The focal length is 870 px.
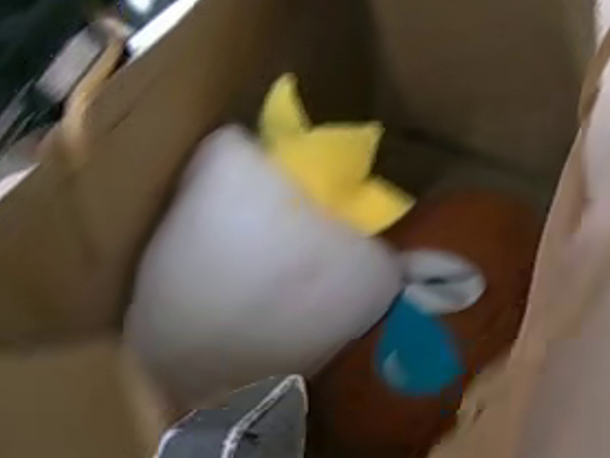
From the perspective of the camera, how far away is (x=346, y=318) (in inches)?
9.71

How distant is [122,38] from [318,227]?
3.09 inches

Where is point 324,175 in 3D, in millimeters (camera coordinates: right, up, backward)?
(6, 15, -250)

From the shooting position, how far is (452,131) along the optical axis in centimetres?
31.6

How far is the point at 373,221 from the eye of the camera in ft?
0.834

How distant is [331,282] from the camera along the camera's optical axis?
243 millimetres

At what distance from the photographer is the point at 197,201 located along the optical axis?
0.247 meters

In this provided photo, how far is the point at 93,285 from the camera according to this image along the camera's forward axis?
0.821ft

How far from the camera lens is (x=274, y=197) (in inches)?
9.52

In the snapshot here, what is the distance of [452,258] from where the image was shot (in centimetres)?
25.3

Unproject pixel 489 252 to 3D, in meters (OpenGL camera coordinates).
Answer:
(0.055, -0.007, -0.254)

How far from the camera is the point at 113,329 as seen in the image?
0.261 metres

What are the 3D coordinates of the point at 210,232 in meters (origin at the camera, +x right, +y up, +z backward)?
(-0.025, -0.002, -0.242)
